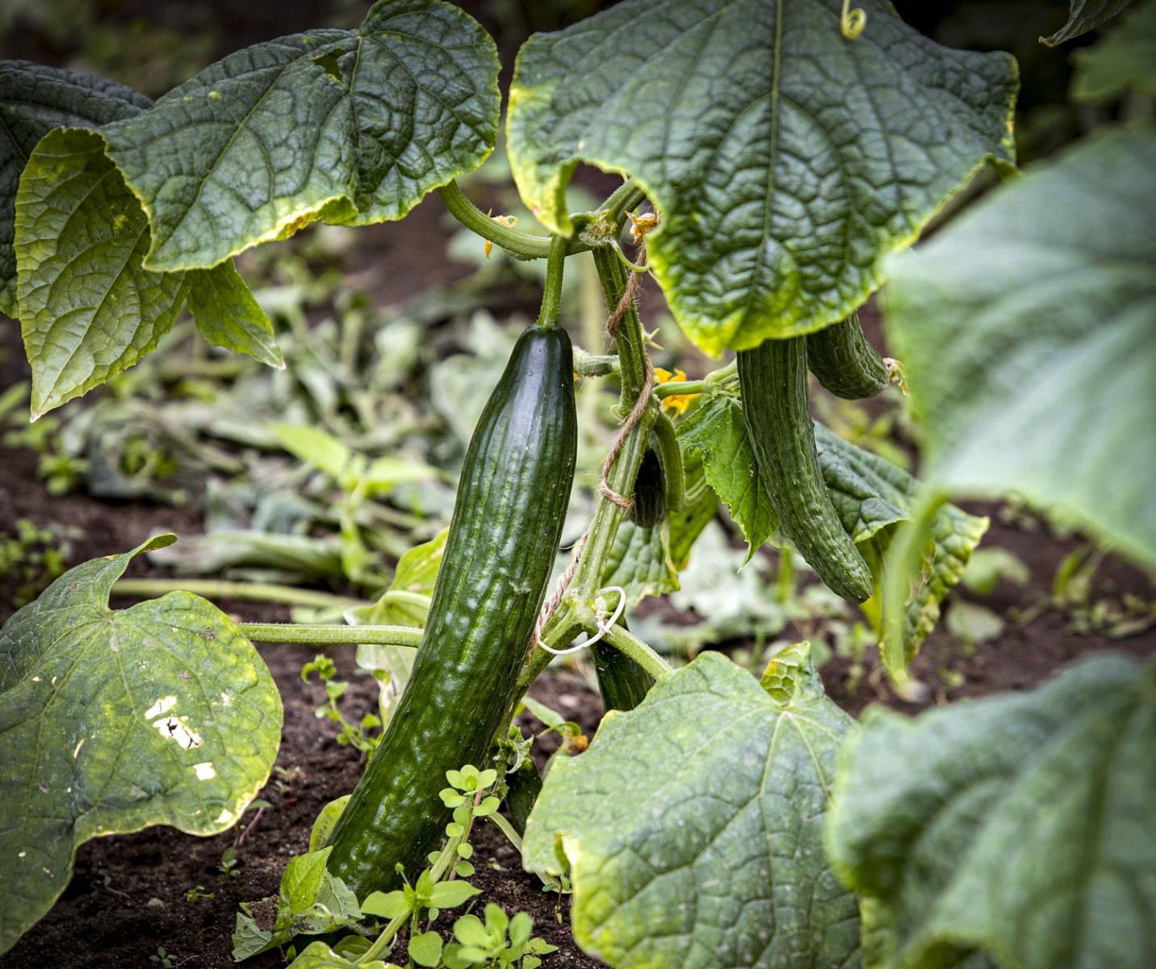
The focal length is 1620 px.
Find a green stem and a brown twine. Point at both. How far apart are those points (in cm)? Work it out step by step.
Green stem: pixel (634, 441), depth ~ 68.1 cm
Brown twine: pixel (613, 450), depth ~ 67.4 cm
Difference in the image plane ~ 1.0 cm
Depth difference = 68.1 - 67.4 = 0.7 cm
Straight-line distance = sqrt(difference in the image plane**2 + depth difference**2) = sqrt(1.0**2 + 0.7**2) = 1.2 cm
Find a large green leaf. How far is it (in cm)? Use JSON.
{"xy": [854, 505], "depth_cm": 73.8}
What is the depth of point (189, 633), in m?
0.631
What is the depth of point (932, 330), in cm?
47.2
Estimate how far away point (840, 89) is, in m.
0.572
